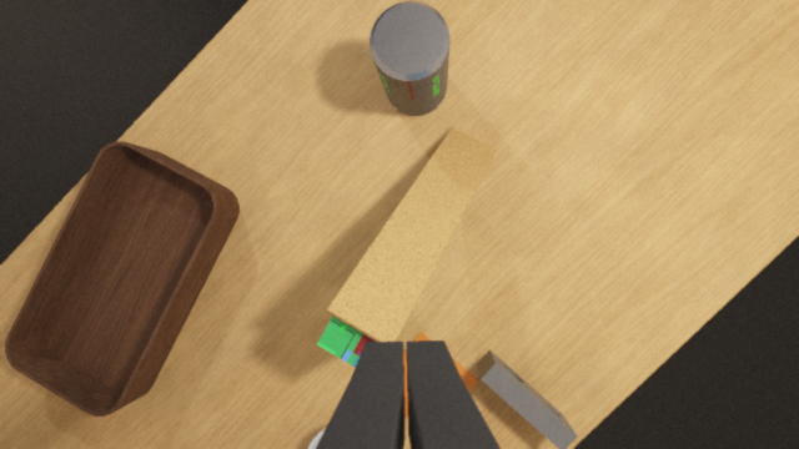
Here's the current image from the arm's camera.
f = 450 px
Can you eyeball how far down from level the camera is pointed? About 85°.
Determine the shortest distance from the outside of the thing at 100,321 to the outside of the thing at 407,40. About 20.0 cm.
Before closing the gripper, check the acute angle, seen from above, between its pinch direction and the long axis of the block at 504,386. About 42°.
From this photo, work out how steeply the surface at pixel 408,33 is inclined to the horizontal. About 0°.
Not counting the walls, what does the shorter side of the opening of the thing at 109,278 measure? About 13.5 cm.
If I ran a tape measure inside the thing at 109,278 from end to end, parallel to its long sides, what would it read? About 25.7 cm.
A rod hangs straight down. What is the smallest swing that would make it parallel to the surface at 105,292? About 90°.
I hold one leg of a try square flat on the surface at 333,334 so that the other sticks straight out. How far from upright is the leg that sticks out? About 0°.
